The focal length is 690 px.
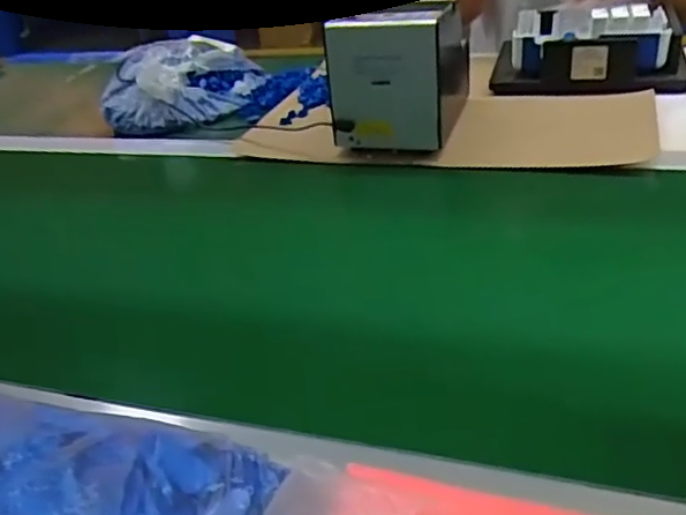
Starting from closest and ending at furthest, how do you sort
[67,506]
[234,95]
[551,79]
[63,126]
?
1. [67,506]
2. [551,79]
3. [234,95]
4. [63,126]

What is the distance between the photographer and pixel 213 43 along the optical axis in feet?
3.40

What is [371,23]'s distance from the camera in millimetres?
724

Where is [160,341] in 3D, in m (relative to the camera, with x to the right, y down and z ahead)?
(-0.324, 0.149, 1.220)

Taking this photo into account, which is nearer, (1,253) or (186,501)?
(186,501)

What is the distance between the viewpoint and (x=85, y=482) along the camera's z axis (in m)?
0.38

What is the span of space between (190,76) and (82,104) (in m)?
0.59

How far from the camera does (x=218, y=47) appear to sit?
3.375 ft

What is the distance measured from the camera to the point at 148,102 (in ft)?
3.06

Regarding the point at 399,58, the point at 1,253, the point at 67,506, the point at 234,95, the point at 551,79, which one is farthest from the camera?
the point at 1,253

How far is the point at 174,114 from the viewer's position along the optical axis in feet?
3.04

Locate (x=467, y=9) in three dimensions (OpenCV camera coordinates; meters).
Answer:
(0.214, -0.426, 1.202)

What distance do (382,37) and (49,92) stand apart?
0.96 m

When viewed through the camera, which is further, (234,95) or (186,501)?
(234,95)

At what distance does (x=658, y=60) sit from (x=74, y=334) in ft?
3.28

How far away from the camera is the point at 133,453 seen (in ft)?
1.30

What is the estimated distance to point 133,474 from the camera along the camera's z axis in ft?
1.26

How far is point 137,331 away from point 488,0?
2.721 feet

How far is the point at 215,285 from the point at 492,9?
66.0cm

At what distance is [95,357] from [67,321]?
0.261ft

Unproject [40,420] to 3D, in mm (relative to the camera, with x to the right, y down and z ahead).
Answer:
(-187, 101, 423)

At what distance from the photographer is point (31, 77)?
1.40m

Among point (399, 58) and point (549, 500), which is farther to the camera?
point (399, 58)
